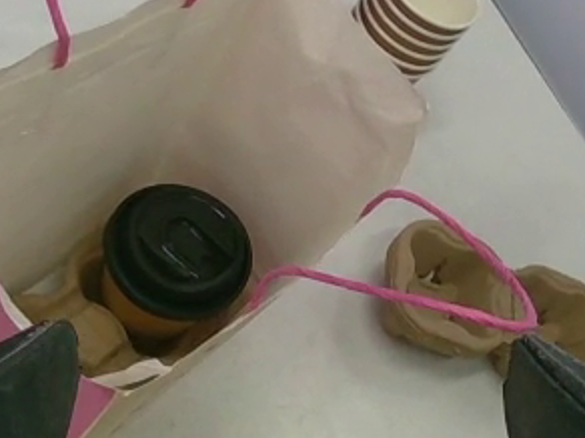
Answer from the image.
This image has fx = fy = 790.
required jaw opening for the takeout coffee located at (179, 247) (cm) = 9.2
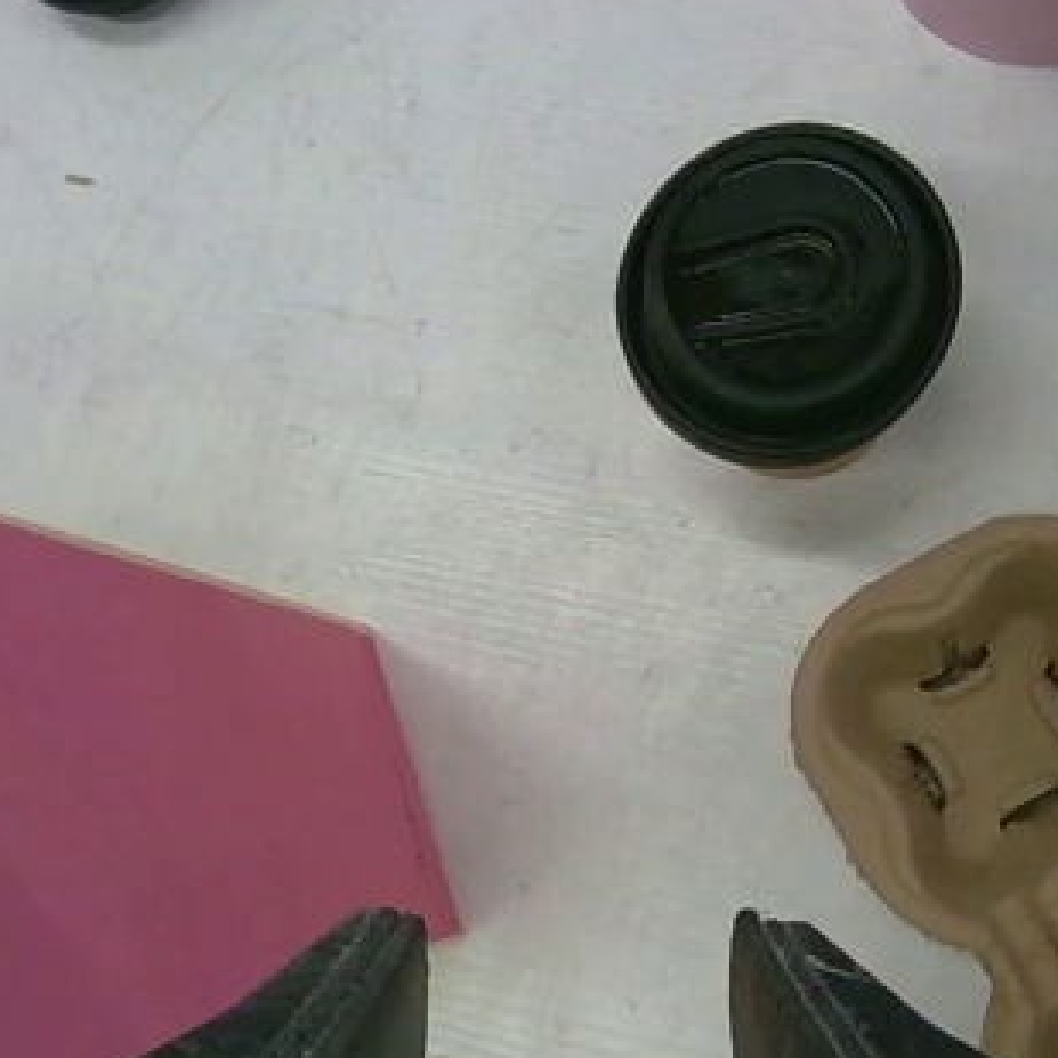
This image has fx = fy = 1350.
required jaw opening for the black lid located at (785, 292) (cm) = 8.9
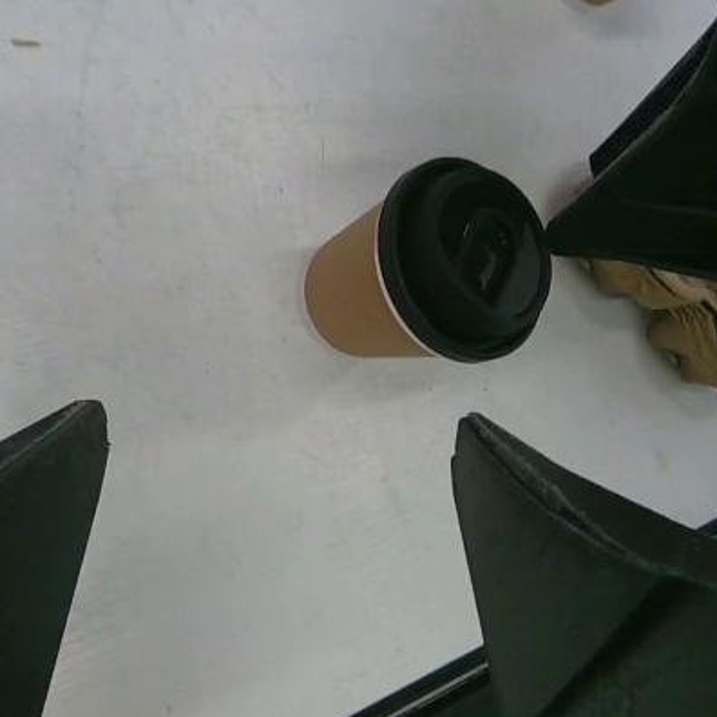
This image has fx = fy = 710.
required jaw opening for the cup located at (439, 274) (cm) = 11.3
